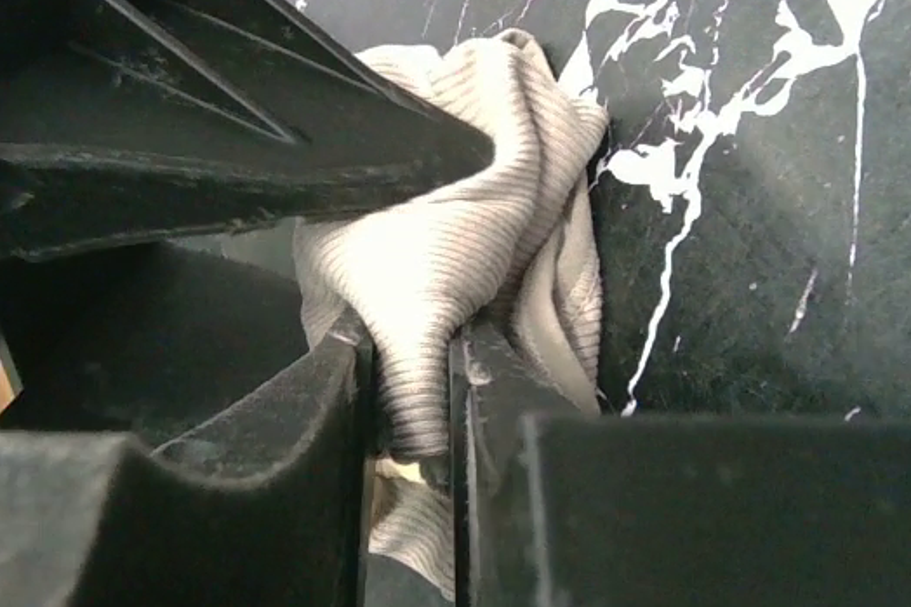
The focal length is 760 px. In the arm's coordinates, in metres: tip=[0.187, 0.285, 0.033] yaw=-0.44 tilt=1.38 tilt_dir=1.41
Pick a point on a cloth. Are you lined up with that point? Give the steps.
Cloth: at (484, 247)
Going straight down, the gripper lands at: (417, 310)
Error right in the image ≈ 0.024 m
Error up in the image ≈ 0.006 m
Image right, in the arm's axes = (cos(yaw), sin(yaw)) = (cos(-0.44), sin(-0.44)) = (0.905, -0.426)
Image up, in the arm's axes = (-sin(yaw), cos(yaw)) = (0.426, 0.905)
Move = error right * image right + error up * image up = 0.024 * (0.905, -0.426) + 0.006 * (0.426, 0.905) = (0.024, -0.005) m
New position = tip + move = (0.187, 0.285) + (0.024, -0.005) = (0.211, 0.280) m
Distance to move = sqrt(0.024^2 + (-0.005)^2) = 0.025 m
Lined up (within 0.02 m)? 0.025 >= 0.02, so no
